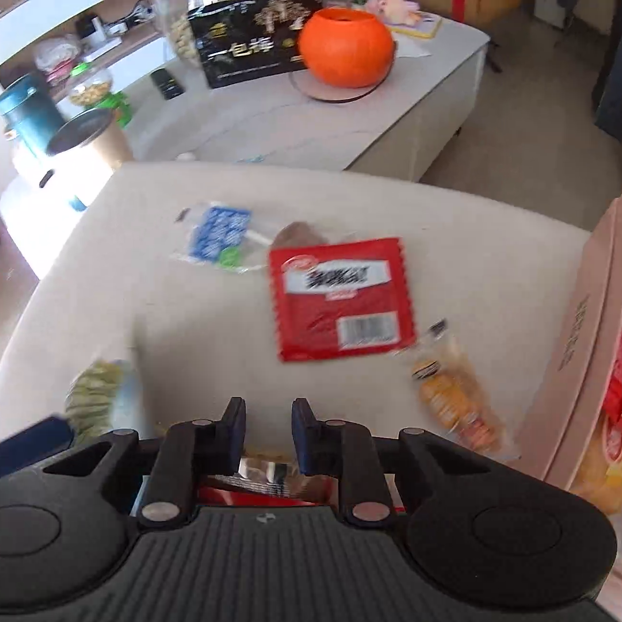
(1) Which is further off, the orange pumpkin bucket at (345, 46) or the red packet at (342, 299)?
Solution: The orange pumpkin bucket
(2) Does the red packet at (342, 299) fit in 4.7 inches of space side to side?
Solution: Yes
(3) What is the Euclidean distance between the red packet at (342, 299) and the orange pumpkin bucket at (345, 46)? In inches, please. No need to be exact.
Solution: ~17 inches
